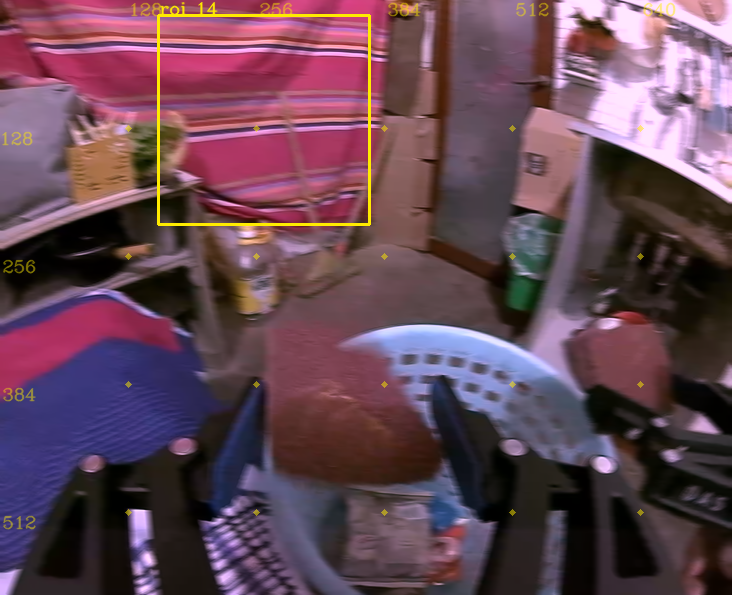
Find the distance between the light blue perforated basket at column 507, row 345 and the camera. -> 0.278m
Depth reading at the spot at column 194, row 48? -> 0.732m
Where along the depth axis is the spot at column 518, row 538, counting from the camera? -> 0.043m
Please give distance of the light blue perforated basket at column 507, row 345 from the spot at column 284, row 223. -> 1.172m
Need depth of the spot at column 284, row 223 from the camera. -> 1.298m
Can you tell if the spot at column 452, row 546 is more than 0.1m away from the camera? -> yes
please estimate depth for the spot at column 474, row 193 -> 1.425m
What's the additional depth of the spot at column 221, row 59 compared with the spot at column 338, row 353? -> 0.700m
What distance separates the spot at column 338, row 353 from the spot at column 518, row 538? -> 0.089m
